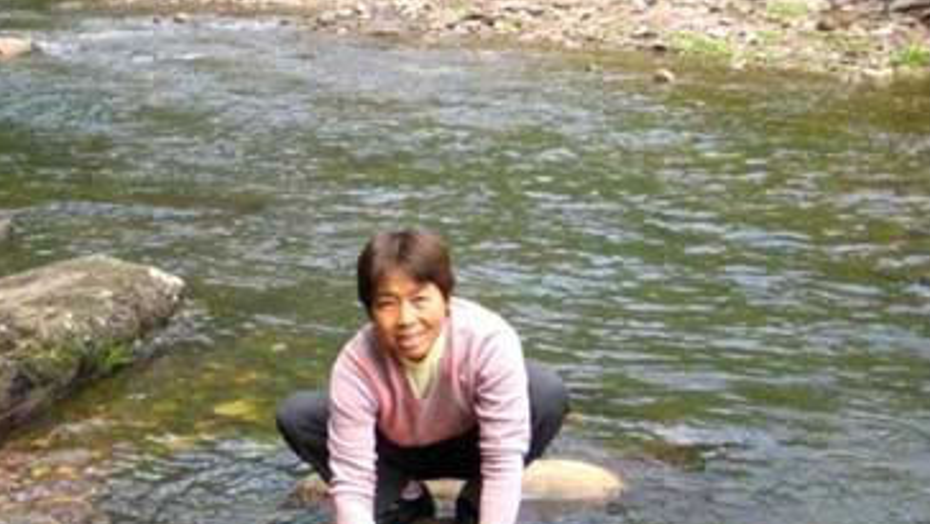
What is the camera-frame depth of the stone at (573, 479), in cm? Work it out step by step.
Edges: (522, 478), (623, 481)
Actual size across the line of sight ≈ 32.1 cm
Size in the image = √((623 − 522)² + (481 − 478)²) = 101 px
Focal length ≈ 1440 px
Distance from the camera = focal length × actual size ÷ size in the image = 1440 × 32.1 ÷ 101 = 457.7 cm
